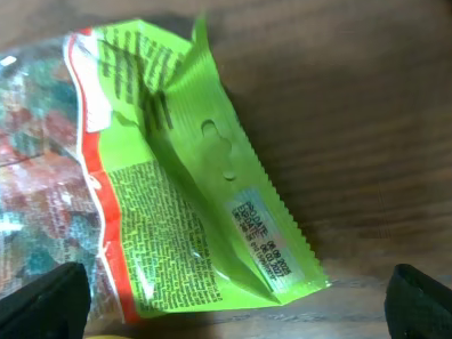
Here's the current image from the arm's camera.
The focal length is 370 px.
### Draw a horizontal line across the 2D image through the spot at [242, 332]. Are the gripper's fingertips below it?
No

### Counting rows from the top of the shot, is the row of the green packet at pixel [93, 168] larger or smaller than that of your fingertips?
Smaller

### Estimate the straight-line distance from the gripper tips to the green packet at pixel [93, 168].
Roughly 8.7 cm

